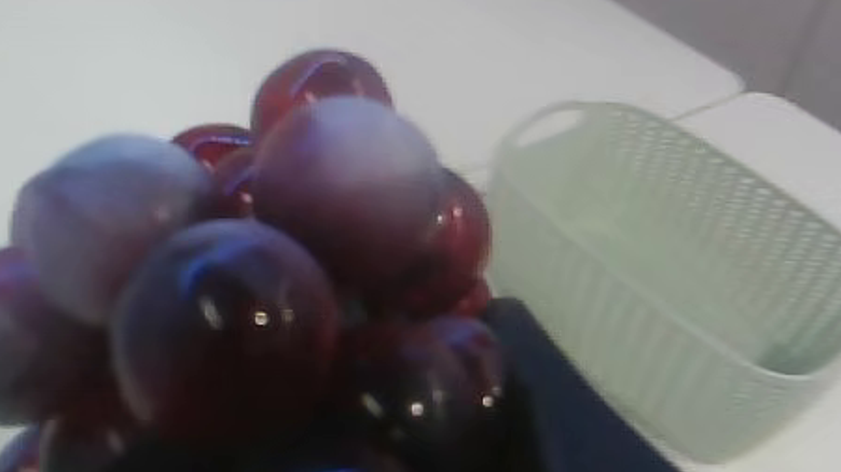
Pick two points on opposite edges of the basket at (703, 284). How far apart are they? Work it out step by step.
Physical size ~ 21.5 cm
Edges: (517, 129), (815, 395)
Size in the image = sqrt((815 - 517)**2 + (395 - 129)**2) = 399 px
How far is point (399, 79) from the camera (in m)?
0.72
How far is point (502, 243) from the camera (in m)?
0.53
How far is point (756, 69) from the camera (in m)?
1.37
